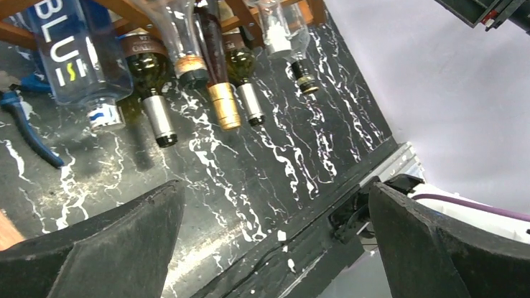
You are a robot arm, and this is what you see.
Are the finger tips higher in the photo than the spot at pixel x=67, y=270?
Yes.
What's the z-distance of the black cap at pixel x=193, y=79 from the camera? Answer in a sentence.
The black cap at pixel x=193, y=79 sits about 29.7 cm away.
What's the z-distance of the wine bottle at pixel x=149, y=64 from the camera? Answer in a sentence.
The wine bottle at pixel x=149, y=64 sits about 42.0 cm away.
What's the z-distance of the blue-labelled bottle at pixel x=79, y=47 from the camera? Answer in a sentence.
The blue-labelled bottle at pixel x=79, y=47 sits about 30.8 cm away.
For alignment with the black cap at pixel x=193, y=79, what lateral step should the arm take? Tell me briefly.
Roughly 8.1 cm to the left.
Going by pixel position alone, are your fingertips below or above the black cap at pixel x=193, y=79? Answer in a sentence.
In the photo, the fingertips are below the black cap at pixel x=193, y=79.
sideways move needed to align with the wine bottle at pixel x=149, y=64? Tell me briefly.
17.5 cm to the left, more or less.
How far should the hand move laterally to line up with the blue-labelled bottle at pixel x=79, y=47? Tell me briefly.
Looks like 19.9 cm to the left.
